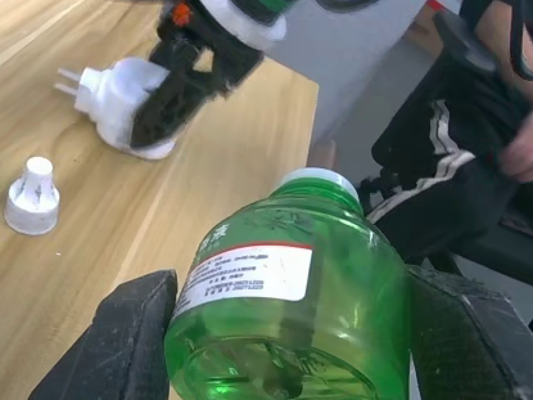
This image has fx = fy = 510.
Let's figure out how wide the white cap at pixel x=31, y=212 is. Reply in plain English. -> Just about 2.6 centimetres.
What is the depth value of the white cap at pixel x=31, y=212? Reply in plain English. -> Maybe 26.7 centimetres.
